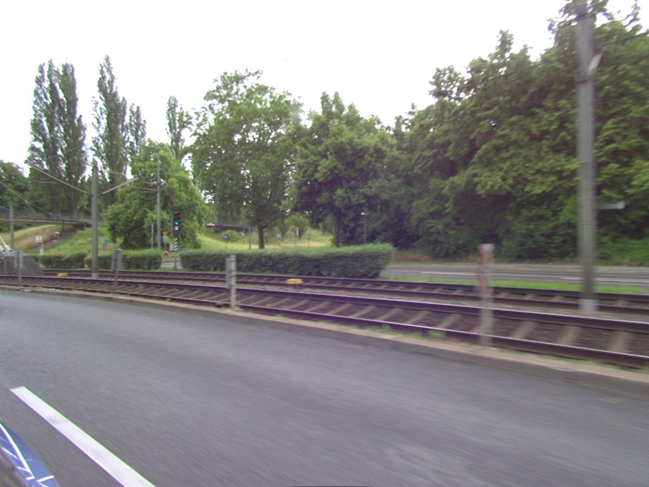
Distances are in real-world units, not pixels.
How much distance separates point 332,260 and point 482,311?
367 inches

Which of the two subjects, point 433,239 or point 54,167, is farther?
point 54,167

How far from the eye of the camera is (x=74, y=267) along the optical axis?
2997 cm

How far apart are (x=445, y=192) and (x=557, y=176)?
5942 mm

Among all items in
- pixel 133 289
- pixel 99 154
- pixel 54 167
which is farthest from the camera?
pixel 54 167

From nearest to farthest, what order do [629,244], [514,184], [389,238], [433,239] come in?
1. [629,244]
2. [514,184]
3. [433,239]
4. [389,238]

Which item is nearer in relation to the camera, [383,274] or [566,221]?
[383,274]

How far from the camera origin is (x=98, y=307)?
977cm

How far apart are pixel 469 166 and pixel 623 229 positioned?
913 cm

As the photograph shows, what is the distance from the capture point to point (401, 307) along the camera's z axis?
842cm

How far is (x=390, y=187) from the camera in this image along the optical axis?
95.1 feet

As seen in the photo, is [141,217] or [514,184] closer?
[514,184]

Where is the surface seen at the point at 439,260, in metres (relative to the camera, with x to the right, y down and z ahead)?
(7.90, 1.13, 27.59)

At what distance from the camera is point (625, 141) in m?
19.4

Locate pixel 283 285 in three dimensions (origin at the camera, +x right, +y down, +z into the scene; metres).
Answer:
(-1.46, 1.46, 14.58)

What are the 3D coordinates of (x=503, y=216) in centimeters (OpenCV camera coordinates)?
(1101, -158, 2457)

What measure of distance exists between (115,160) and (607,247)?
67.6 metres

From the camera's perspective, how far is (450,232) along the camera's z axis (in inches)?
1018

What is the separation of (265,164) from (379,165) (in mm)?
9858

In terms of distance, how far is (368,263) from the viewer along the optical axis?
49.8 ft

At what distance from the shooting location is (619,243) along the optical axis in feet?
64.3

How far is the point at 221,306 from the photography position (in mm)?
9955

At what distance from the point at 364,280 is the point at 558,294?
6855 millimetres
